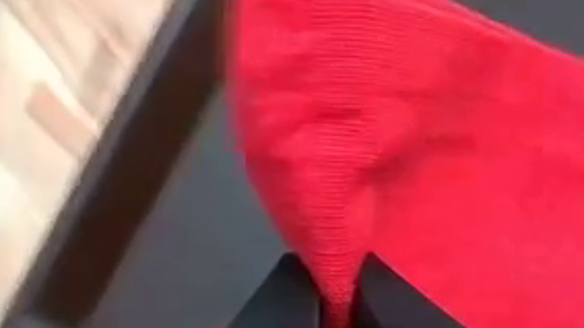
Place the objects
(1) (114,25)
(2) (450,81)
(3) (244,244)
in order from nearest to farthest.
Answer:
(2) (450,81) → (3) (244,244) → (1) (114,25)

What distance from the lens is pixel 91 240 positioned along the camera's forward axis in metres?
0.24

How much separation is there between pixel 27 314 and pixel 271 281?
0.19 meters

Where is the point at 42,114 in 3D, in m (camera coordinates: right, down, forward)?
(-0.111, -0.022, 0.292)

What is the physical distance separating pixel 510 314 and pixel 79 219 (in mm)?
160

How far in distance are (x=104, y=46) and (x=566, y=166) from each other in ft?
0.64

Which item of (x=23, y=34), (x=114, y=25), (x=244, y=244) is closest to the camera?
(x=244, y=244)

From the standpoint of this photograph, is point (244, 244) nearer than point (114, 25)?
Yes

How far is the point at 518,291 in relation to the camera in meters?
0.14

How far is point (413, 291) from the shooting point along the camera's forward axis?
0.09 metres

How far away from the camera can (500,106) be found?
0.451 ft

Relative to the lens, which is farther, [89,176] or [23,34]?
[23,34]

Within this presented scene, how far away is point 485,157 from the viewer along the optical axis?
5.31 inches

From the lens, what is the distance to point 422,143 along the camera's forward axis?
0.403 ft

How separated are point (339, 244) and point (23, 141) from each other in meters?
0.24

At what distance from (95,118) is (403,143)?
0.608 feet

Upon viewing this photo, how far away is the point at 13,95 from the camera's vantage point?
30.5 centimetres

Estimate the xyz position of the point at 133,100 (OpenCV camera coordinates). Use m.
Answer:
(-0.057, -0.023, 0.234)

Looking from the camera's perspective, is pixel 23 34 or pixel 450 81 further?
pixel 23 34

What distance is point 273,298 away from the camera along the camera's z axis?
0.273 ft

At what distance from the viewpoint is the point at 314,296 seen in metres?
0.09

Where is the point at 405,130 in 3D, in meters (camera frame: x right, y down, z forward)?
(0.020, -0.006, 0.118)

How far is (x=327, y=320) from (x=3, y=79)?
273 millimetres
